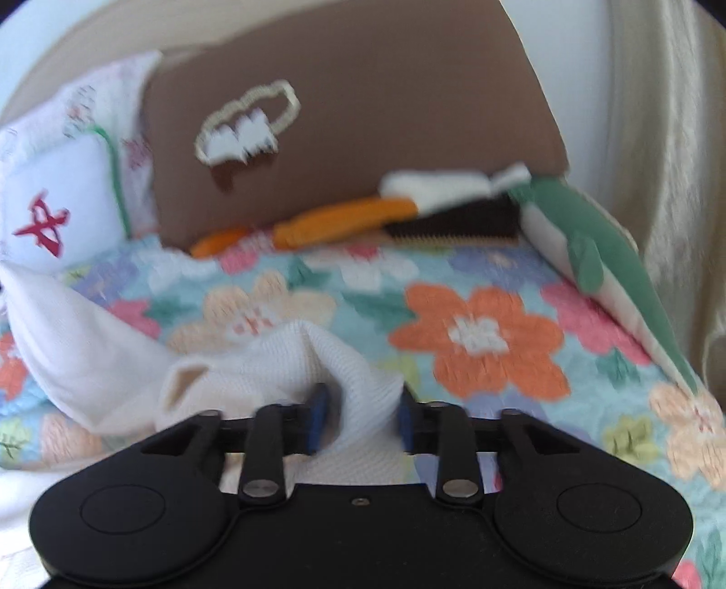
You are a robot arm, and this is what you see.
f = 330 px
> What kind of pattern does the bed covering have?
It has a pattern of large, colourful flowers on a light blue background.
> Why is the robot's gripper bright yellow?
The gripper isn't yellow; it is black.
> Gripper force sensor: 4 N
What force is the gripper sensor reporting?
4 N
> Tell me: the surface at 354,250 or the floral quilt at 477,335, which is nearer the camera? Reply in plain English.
The floral quilt at 477,335 is in front.
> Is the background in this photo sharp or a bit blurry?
A bit blurry
